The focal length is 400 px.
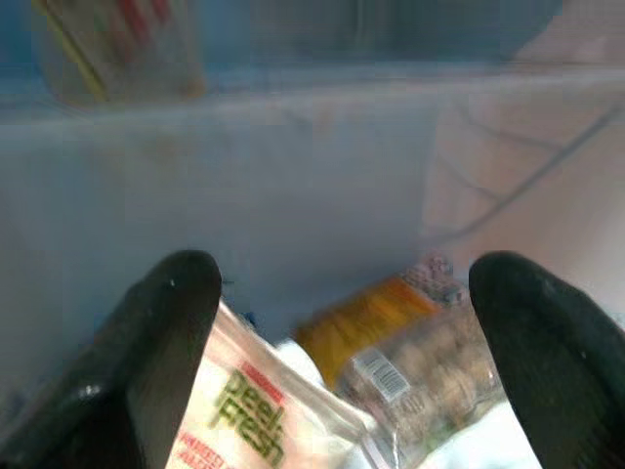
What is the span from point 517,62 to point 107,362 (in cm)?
31.4

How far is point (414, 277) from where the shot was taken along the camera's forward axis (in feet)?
1.050

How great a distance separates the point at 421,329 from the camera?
0.266 metres

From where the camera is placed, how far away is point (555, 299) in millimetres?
71

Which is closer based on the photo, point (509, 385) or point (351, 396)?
point (509, 385)

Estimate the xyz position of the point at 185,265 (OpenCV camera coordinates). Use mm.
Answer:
(-28, 6, 84)

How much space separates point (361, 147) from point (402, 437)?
19.6 cm

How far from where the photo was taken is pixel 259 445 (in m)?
0.143

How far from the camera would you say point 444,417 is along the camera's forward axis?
0.221 m

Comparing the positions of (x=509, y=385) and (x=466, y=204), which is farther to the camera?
(x=466, y=204)

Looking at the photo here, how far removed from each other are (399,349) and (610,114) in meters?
0.190

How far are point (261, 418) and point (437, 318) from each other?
0.563ft

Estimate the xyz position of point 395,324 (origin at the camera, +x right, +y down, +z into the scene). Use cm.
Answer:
(5.3, 6.0, 27.0)

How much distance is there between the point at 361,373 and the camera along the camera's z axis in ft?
0.782

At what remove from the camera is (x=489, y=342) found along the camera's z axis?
9.1 centimetres

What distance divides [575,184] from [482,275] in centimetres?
22.4

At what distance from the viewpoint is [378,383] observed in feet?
0.757

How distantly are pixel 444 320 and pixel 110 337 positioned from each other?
9.77 inches

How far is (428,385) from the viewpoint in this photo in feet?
0.754

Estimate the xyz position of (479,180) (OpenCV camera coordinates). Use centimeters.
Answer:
(13.8, -4.7, 33.7)

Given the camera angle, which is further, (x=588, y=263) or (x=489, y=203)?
(x=489, y=203)

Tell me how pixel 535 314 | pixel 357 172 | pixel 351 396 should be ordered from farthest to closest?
1. pixel 357 172
2. pixel 351 396
3. pixel 535 314

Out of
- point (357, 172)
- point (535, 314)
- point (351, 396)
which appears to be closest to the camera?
point (535, 314)
